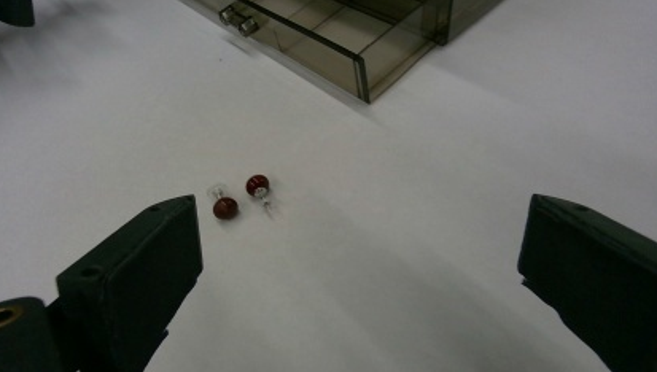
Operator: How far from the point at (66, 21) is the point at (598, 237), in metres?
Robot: 0.419 metres.
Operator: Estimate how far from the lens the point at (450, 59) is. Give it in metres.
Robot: 0.200 metres.
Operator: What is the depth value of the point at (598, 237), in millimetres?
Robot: 67 millimetres.
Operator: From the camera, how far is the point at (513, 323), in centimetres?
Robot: 11.9 centimetres.
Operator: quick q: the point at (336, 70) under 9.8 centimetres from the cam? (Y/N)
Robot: N.
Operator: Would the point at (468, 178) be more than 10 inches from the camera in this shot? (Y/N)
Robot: N.
